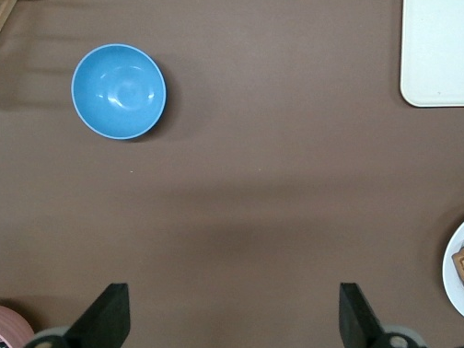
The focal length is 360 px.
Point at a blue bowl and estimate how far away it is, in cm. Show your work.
Pixel: (119, 94)
Edge pixels: (84, 57), (152, 125)
Size in pixels = √((152 - 84)² + (125 - 57)²) = 96 px
Physical size ≈ 13.2 cm
Depth = focal length × physical size / size in pixels = 360 × 13.2 / 96 = 49.5 cm
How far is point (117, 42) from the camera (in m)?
0.545
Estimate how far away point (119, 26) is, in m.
0.541
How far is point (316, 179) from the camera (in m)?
0.575
